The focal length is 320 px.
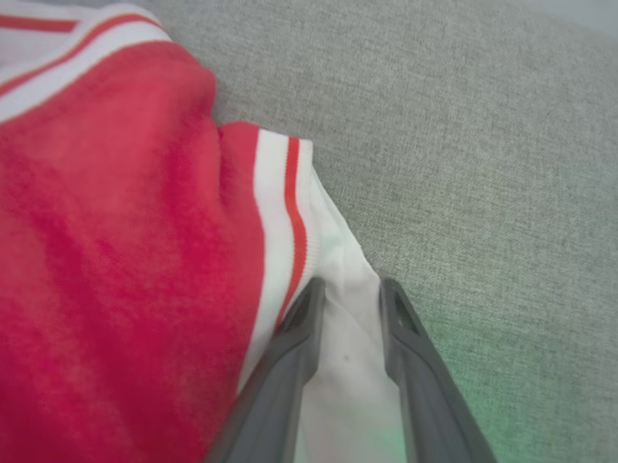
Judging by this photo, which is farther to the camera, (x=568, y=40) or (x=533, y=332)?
(x=568, y=40)

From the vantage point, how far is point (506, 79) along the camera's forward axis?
144 millimetres

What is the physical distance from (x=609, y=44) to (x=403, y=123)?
0.155m

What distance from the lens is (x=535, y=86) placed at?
5.71 inches

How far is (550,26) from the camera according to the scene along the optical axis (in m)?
0.163

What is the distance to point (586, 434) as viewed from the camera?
10.4 cm

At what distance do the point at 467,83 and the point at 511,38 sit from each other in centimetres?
4.9

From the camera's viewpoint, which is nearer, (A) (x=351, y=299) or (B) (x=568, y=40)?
(A) (x=351, y=299)

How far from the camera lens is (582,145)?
0.451 ft

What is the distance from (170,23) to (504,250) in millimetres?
161

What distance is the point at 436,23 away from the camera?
0.151 metres

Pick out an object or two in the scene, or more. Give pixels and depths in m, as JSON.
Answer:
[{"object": "white sleeve", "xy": [338, 244], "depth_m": 0.103}]

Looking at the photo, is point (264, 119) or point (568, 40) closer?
point (264, 119)

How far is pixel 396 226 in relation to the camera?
0.382ft

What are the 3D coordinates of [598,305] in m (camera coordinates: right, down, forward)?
(0.118, 0.031, 0.116)

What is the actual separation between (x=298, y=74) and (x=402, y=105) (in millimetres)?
45

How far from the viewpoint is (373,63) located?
138 millimetres

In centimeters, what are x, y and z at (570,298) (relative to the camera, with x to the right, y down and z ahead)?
(10.4, 2.7, 11.6)
